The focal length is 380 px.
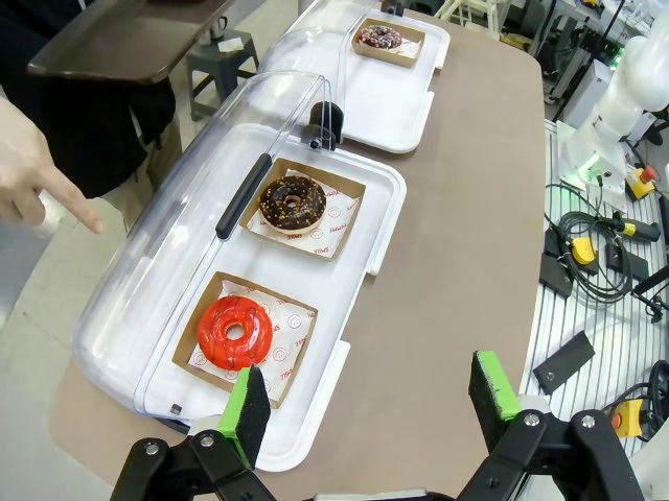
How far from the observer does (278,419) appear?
0.42 m

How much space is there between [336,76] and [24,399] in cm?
147.3

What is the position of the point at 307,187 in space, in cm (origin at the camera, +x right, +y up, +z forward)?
(-2.6, 10.1, 53.1)

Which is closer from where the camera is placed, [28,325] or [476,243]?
[476,243]

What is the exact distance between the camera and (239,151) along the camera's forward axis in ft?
1.91

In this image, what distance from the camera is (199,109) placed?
5.210 ft

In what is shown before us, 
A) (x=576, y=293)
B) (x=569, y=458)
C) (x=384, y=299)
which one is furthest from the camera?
(x=576, y=293)

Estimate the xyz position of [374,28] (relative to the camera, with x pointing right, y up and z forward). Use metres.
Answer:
(0.107, 0.508, 0.727)

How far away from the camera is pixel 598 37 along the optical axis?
4.500 ft

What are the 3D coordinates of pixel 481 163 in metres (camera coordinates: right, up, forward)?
(0.304, 0.187, 0.688)

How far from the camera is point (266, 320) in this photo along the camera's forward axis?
44.6cm

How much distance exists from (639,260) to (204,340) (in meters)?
0.93

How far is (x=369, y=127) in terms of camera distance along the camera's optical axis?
65.3 cm

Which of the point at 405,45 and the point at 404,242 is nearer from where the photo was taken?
the point at 404,242

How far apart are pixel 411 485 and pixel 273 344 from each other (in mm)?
253

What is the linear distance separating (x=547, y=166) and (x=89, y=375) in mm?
1021

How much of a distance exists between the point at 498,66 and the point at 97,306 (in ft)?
3.46

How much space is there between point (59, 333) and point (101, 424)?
1051mm

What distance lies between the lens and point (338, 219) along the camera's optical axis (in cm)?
54.9

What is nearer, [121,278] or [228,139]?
[121,278]

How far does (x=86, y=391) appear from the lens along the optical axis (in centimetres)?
40.4

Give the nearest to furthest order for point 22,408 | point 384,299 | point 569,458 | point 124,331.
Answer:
point 569,458 → point 124,331 → point 384,299 → point 22,408

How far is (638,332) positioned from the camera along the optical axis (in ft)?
2.16
